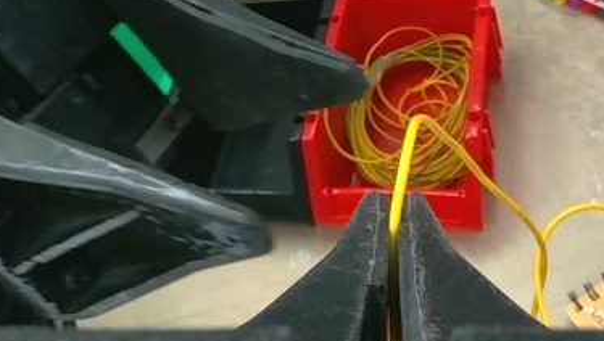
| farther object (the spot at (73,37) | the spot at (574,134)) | The spot at (574,134). |
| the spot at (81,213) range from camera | 0.199 m. |
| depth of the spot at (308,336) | 0.075 m. |
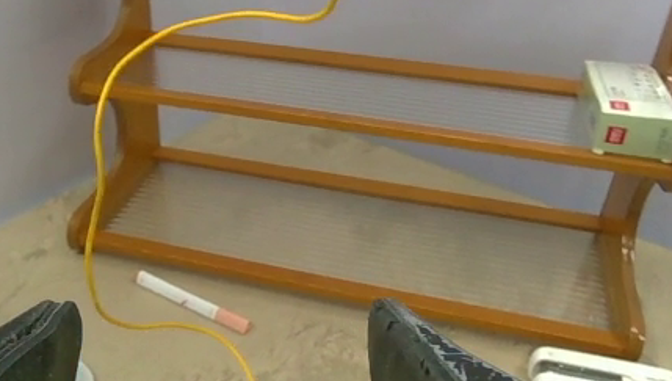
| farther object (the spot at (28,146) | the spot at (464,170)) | The spot at (464,170). |
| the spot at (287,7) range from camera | 0.892 m. |
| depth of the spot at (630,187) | 0.598 m. |
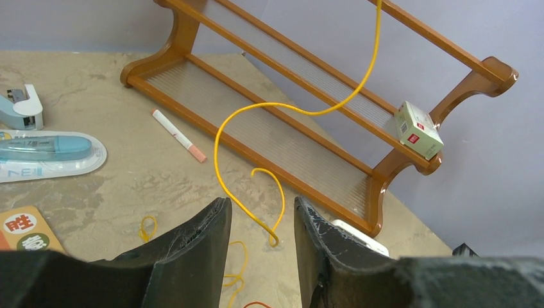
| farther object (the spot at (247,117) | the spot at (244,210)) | The spot at (247,117). |
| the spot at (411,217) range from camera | 0.589 m. |
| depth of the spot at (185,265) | 0.072 m. |
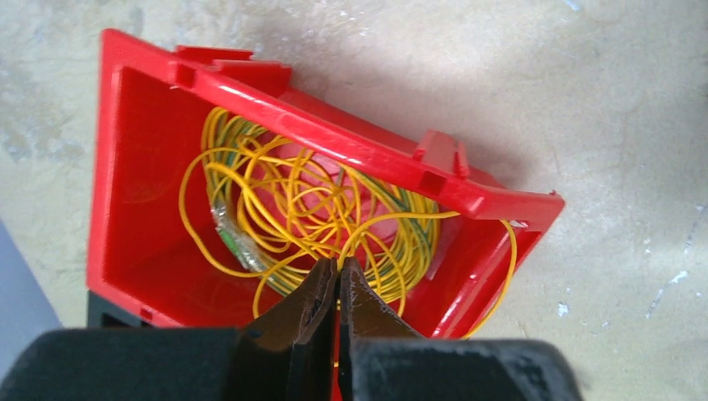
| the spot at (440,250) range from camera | 0.191 m. |
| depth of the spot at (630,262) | 0.178 m. |
